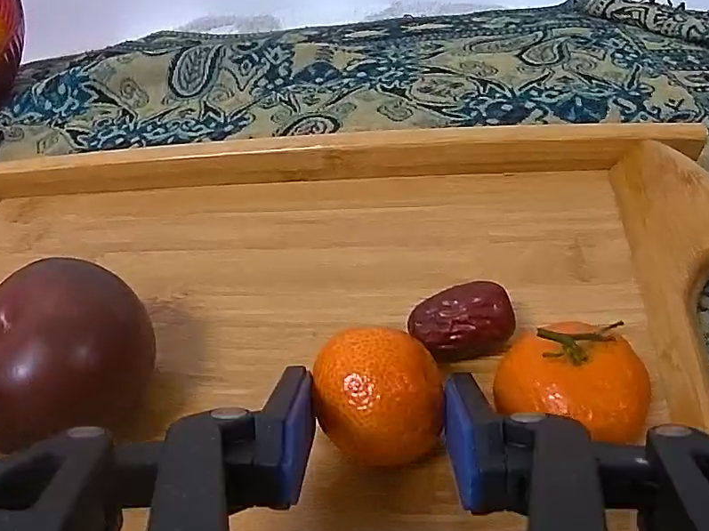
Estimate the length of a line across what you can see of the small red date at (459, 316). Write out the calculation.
True span ≈ 2.1 cm
Endpoints: (452, 287), (469, 357)
Span in the image = √((469 - 452)² + (357 - 287)²) = 72 px
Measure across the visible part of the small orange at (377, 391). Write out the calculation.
True span ≈ 3.0 cm
Endpoints: (374, 328), (382, 465)
Span in the image = √((382 - 374)² + (465 - 328)²) = 137 px
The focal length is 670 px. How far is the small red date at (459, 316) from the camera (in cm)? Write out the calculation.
Depth = focal length × true span / span in the image = 670 × 2.1 / 72 = 19.5 cm
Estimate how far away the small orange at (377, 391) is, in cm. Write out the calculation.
Depth = focal length × true span / span in the image = 670 × 3.0 / 137 = 14.7 cm
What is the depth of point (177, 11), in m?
0.59
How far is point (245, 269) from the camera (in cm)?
24.0
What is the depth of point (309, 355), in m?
0.20
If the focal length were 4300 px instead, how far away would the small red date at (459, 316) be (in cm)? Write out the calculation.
Depth = focal length × true span / span in the image = 4300 × 2.1 / 72 = 125.4 cm
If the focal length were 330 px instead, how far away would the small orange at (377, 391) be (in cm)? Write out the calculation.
Depth = focal length × true span / span in the image = 330 × 3.0 / 137 = 7.2 cm
